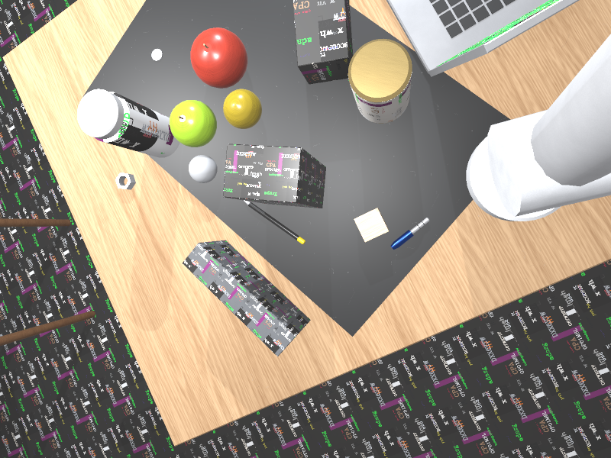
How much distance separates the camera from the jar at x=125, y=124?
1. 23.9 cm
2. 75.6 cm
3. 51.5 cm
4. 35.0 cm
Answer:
3
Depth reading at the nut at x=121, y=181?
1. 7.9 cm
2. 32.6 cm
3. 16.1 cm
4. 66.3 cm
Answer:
4
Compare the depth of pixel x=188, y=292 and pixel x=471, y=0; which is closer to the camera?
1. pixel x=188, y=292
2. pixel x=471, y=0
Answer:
2
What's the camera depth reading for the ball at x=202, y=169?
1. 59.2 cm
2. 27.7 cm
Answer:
1
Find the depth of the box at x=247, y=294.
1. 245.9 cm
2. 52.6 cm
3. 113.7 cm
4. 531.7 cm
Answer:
2
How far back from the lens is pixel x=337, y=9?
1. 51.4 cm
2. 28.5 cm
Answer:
1
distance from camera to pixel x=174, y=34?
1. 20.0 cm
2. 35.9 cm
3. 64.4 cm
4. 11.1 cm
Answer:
3
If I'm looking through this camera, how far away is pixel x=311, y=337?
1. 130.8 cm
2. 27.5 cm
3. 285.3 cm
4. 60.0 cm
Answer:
4
